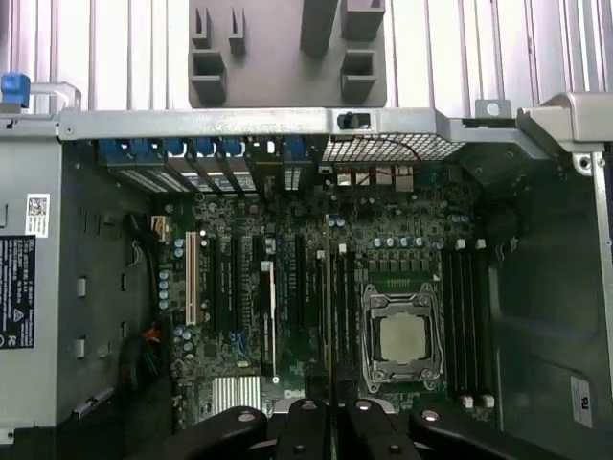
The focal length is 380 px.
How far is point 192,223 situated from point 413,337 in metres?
0.239

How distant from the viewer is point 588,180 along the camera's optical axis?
23.7 centimetres

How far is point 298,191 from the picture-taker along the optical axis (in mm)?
368

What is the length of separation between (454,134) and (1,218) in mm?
279

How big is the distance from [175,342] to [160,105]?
0.790 ft

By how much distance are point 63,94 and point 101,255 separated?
0.112 metres

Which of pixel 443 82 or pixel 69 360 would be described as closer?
pixel 69 360

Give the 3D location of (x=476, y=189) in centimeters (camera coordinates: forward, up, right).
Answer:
(38.4, 4.6, 17.3)

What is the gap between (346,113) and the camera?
22.7 cm

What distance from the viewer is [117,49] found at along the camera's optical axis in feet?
1.300

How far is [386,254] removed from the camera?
14.66 inches

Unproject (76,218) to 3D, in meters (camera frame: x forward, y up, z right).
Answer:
(0.235, 0.010, -0.144)

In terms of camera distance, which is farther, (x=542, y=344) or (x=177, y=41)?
(x=177, y=41)

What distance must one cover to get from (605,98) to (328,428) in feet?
0.875

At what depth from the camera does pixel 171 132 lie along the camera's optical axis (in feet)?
0.722

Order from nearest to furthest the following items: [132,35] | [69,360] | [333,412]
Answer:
[333,412] → [69,360] → [132,35]

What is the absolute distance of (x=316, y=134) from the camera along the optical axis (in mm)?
225

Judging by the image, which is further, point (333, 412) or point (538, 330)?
point (538, 330)

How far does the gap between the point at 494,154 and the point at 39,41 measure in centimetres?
45.8

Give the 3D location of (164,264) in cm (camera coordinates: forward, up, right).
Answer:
(36.0, -2.8, -13.5)

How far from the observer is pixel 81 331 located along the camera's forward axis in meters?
0.240

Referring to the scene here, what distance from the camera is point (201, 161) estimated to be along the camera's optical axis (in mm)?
268

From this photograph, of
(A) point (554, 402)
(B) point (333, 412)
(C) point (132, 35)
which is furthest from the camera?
(C) point (132, 35)
